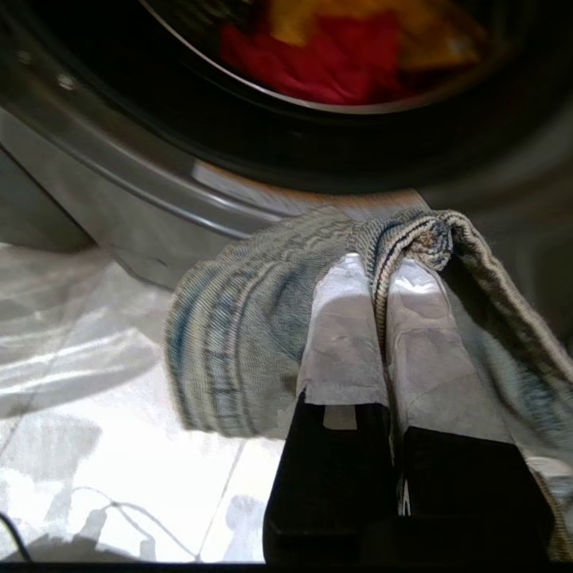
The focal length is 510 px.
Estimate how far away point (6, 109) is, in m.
0.446
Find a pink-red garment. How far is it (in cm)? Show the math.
Location: (340, 70)
Opposite edges: (236, 68), (397, 56)
Apparent size = sqrt((397 - 236)^2 + (68 - 56)^2) = 161 px
Real size: about 16.7 cm
Distance from the camera = focal length * real size / apparent size = 510 * 16.7 / 161 = 52.9 cm
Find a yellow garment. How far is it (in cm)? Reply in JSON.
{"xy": [442, 34], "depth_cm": 56.7}
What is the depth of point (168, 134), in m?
0.457
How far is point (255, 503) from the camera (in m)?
0.694
